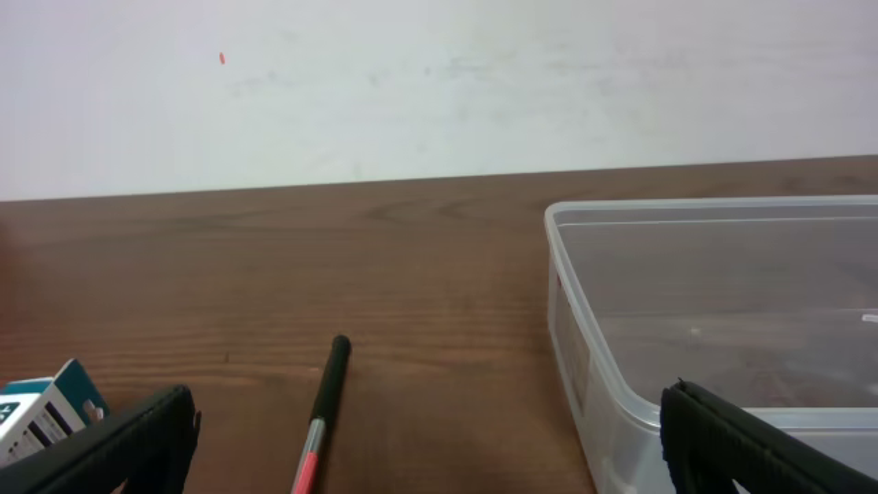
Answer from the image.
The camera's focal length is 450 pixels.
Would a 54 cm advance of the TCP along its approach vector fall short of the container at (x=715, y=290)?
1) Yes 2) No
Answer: 2) No
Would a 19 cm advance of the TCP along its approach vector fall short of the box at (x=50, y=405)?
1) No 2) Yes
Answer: 1) No
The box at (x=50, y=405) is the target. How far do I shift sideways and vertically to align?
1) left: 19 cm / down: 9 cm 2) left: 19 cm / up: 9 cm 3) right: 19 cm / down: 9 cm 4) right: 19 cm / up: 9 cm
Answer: 1) left: 19 cm / down: 9 cm
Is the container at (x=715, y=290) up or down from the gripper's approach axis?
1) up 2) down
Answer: 2) down
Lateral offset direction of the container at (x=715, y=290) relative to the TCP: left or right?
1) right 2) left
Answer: 1) right
